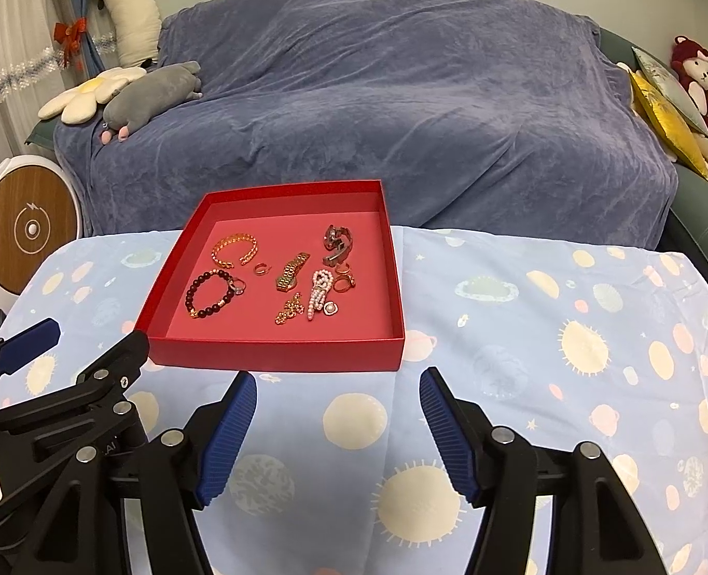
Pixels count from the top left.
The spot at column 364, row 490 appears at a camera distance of 20 centimeters.
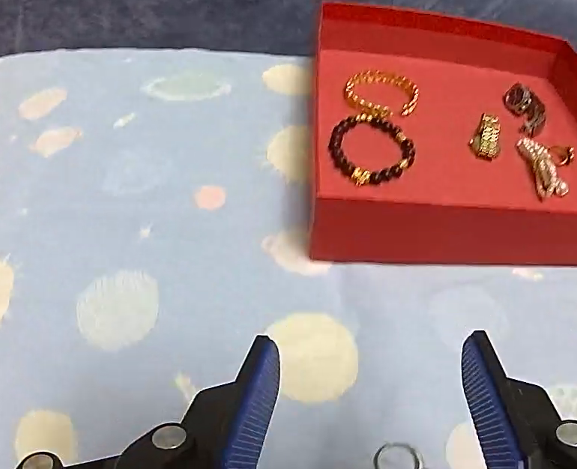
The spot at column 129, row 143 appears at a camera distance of 31 centimeters.
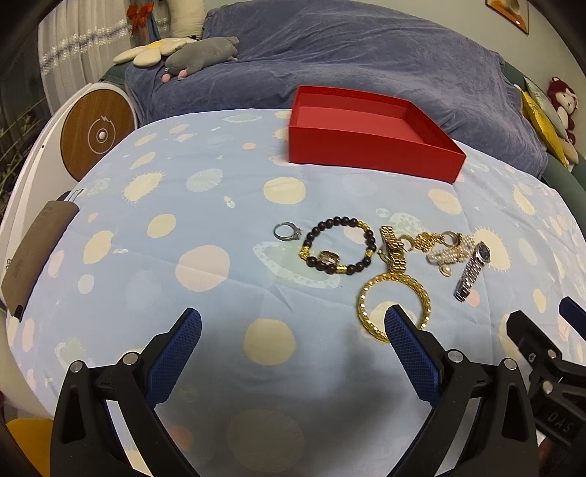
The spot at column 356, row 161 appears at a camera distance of 26 centimeters.
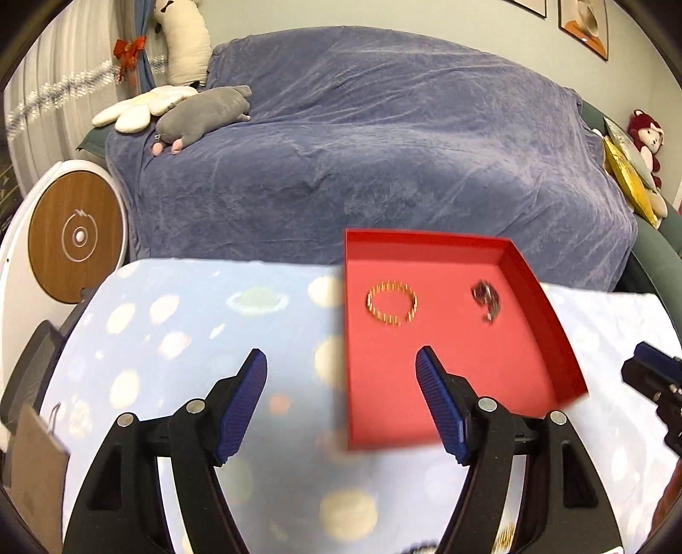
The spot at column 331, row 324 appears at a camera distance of 28 centimeters.
